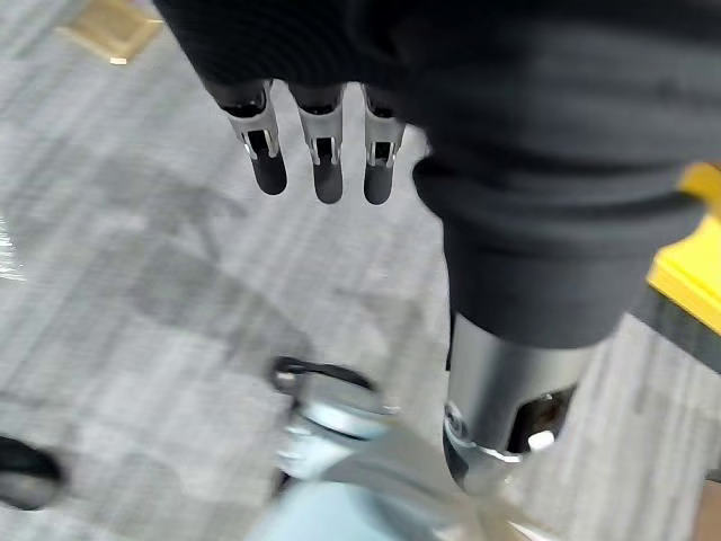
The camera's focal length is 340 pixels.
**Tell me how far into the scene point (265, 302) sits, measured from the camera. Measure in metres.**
Roughly 0.577 metres from the viewpoint.

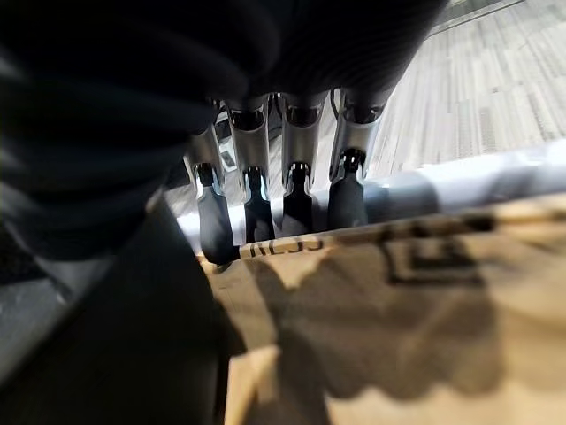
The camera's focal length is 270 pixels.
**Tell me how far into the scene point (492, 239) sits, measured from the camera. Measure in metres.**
Roughly 0.070 metres from the viewpoint.

